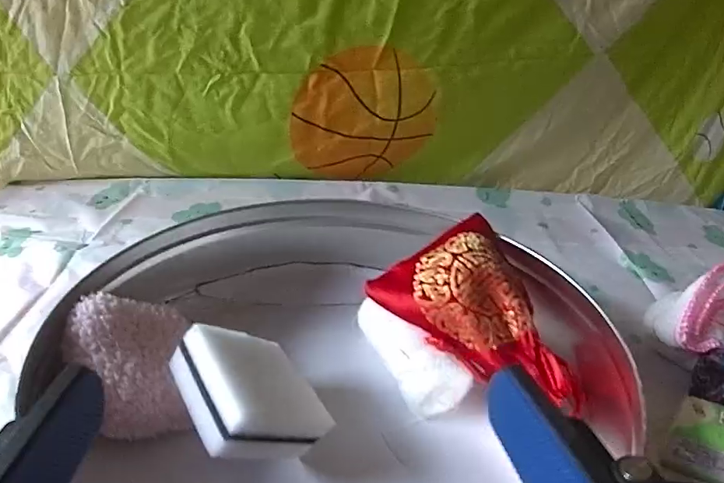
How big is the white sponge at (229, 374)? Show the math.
True span ≈ 7.1 cm
Edges: (195, 323), (286, 459)
Span in pixels = sqrt((286 - 195)^2 + (459 - 323)^2) = 164 px
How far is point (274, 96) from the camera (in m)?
0.44
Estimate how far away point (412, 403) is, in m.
0.21
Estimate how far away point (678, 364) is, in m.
0.23
